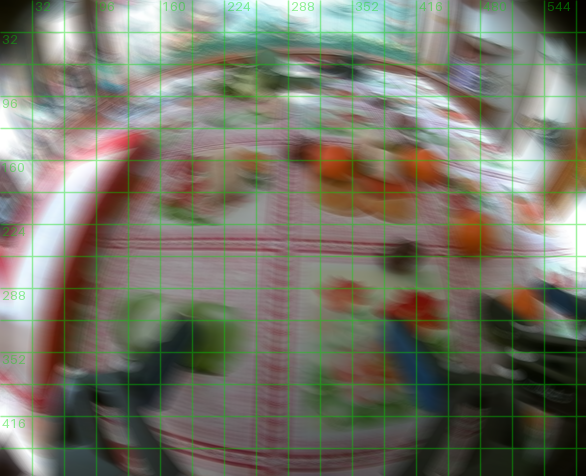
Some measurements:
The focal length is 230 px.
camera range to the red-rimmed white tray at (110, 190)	15.5 cm.
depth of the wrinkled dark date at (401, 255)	12.2 cm.
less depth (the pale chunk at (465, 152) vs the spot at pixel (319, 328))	The spot at pixel (319, 328).
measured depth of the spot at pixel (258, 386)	9.6 cm.
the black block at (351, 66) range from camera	33.9 cm.
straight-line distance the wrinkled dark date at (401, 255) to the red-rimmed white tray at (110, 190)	24.3 cm.
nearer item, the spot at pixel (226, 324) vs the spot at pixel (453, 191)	The spot at pixel (226, 324).
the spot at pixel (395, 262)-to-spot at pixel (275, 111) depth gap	10.7 cm.
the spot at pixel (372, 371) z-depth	9.9 cm.
